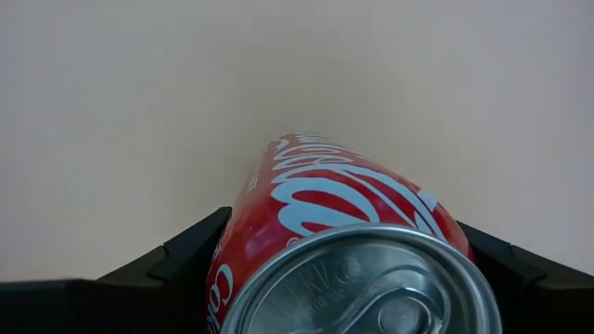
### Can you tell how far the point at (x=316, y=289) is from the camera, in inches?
Around 2.6 in.

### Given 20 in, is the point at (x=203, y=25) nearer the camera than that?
Yes.

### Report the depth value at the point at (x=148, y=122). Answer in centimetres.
Roughly 17.8 cm.

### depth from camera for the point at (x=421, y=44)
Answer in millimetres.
197 mm or so.

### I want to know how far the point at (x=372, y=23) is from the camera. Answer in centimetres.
19.4 cm or so.

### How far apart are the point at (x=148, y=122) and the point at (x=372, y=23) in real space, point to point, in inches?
~6.0 in

